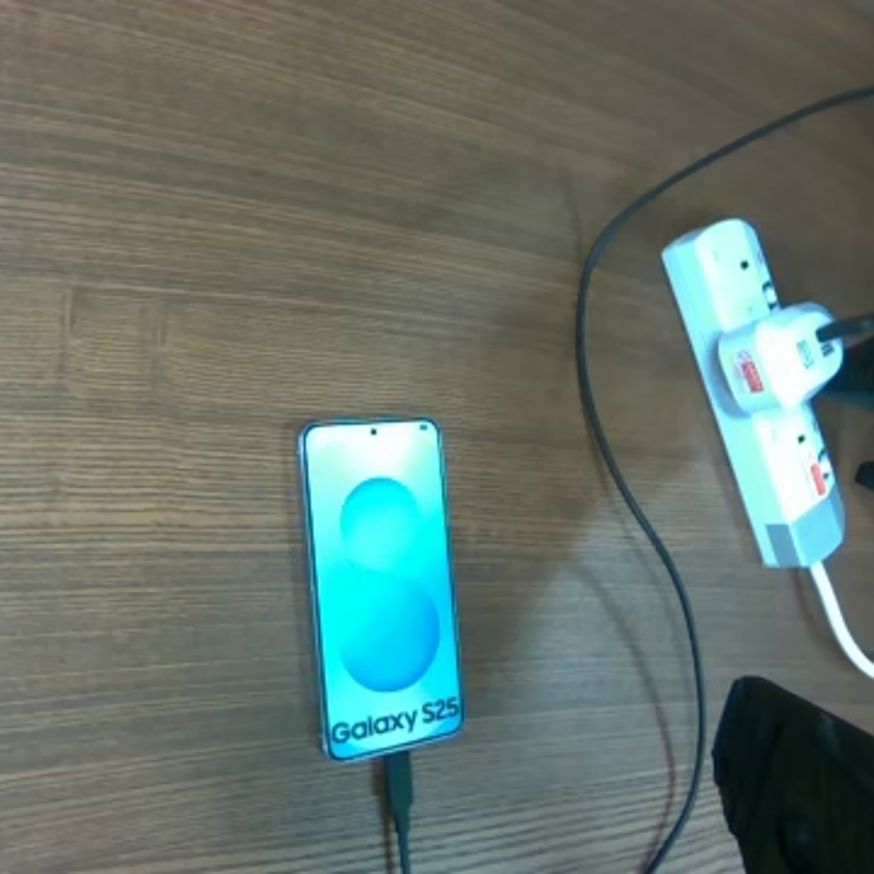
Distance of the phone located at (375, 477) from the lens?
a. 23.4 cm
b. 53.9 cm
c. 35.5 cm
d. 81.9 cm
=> c
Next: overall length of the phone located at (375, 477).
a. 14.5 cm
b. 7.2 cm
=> a
